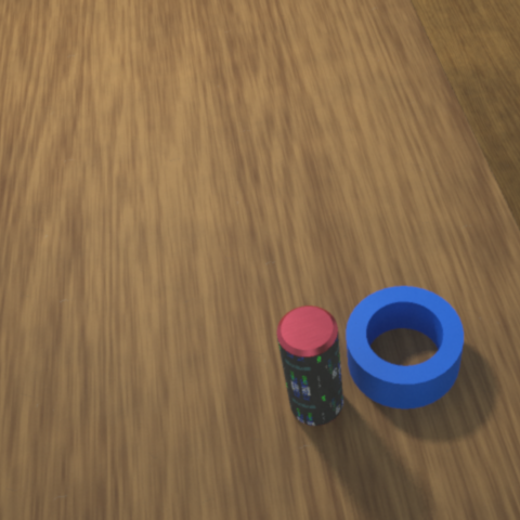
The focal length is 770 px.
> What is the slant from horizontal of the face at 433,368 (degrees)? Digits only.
0
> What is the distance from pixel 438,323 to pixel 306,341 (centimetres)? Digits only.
17
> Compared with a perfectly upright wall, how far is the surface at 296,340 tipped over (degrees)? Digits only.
89
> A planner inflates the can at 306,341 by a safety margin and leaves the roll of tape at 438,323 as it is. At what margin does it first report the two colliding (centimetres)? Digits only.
2
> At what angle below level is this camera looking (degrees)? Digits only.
50
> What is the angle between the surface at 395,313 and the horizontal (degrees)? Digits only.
90
